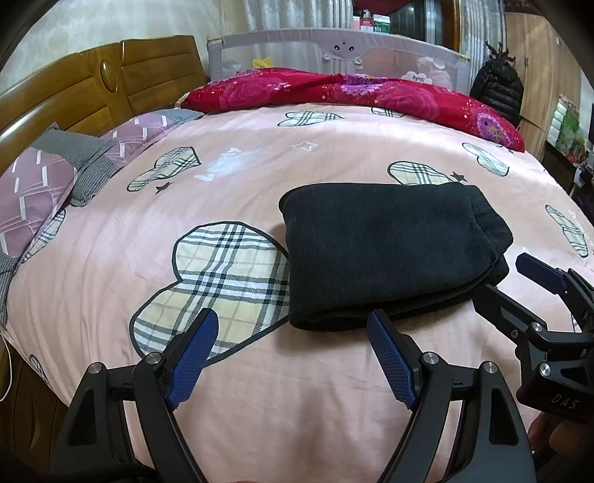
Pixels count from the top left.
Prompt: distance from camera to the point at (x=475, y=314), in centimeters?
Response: 17.3 cm

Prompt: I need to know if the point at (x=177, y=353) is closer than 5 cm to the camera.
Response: no

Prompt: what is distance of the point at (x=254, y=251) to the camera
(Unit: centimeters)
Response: 26.0 cm

